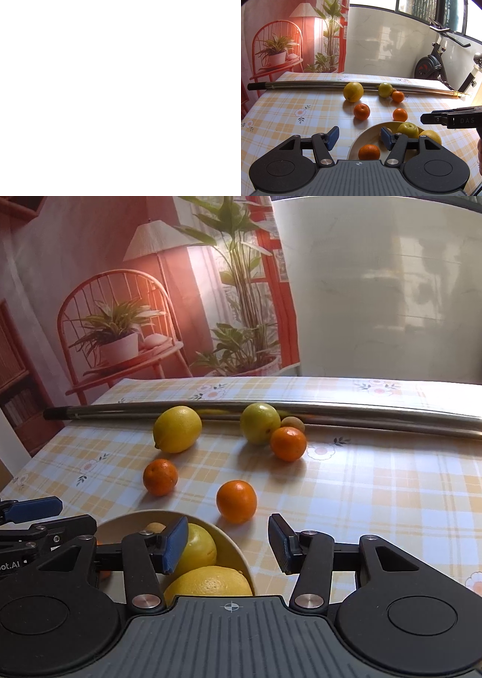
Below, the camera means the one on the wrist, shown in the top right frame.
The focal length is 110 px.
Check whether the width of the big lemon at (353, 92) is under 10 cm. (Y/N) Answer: Y
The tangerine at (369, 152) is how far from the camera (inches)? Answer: 6.4 in
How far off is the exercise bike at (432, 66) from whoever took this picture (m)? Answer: 1.050 m
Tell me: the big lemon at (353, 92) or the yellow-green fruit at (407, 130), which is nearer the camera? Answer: the yellow-green fruit
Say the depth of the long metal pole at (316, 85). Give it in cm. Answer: 35.2 cm
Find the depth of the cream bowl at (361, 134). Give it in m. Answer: 0.199 m
